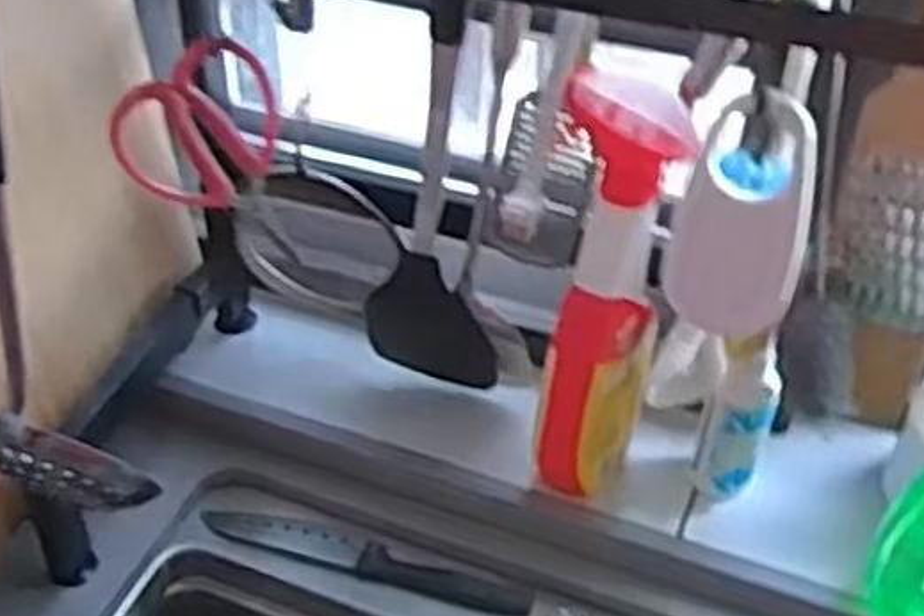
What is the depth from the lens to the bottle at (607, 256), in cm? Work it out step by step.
Edge pixels: (632, 76), (590, 501)
Actual size across the line of sight ≈ 24.9 cm
Size in pixels = sqrt((632 - 590)^2 + (501 - 76)^2) = 427 px
Focal length ≈ 1230 px
Depth = focal length * actual size / size in pixels = 1230 * 24.9 / 427 = 71.7 cm
